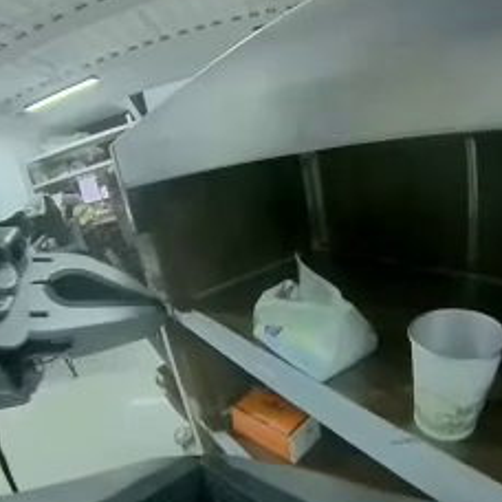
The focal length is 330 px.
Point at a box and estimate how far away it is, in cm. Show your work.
Location: (269, 428)
Edges: (234, 404), (308, 449)
Size in pixels = √((308 - 234)² + (449 - 404)²) = 87 px
Physical size ≈ 16.0 cm
Distance from the camera = focal length × physical size / size in pixels = 330 × 16.0 / 87 = 60.7 cm
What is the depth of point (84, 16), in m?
2.487
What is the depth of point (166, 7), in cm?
266.3
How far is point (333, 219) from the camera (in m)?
0.684
